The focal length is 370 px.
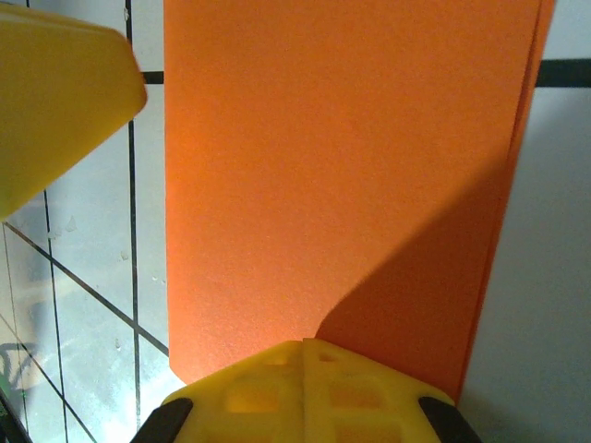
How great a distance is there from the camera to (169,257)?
0.130 metres

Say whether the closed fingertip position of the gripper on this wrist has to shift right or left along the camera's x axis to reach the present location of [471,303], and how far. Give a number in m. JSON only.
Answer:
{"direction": "right", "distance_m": 0.030}

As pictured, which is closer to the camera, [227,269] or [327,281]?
[327,281]

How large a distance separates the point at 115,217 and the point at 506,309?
0.145 meters

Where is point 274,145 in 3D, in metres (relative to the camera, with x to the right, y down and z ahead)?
(-0.005, -0.020, 0.091)

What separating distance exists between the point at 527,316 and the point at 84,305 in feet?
0.661

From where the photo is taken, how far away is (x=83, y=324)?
0.197 meters

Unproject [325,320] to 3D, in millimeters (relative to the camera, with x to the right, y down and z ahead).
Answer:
(7, 23, 89)

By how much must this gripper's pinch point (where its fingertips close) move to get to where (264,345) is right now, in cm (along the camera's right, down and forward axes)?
(-1.1, 0.0, 1.2)

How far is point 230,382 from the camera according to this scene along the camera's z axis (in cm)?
7.0

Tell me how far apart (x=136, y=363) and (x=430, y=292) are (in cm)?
14.2

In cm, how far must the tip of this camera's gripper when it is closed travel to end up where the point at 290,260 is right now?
2.6

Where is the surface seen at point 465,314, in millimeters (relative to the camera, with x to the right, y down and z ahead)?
(32, 17, 68)

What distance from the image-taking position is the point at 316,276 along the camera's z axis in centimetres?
8.9

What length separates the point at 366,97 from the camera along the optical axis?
0.243 feet

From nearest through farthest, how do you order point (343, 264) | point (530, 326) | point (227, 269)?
point (530, 326), point (343, 264), point (227, 269)

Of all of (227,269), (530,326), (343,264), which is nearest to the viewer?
(530,326)

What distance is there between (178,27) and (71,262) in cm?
14.5

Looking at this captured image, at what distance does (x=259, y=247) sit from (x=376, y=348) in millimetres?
40

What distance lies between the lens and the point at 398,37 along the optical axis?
68 millimetres

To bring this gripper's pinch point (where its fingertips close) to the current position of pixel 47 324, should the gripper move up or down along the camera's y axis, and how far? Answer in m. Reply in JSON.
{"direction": "down", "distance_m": 0.031}

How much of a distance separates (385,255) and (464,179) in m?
0.022

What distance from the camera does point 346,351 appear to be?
82 mm

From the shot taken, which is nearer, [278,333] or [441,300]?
[441,300]

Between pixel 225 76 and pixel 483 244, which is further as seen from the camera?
pixel 225 76

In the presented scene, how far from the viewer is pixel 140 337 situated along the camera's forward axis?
0.155m

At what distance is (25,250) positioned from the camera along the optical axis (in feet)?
0.809
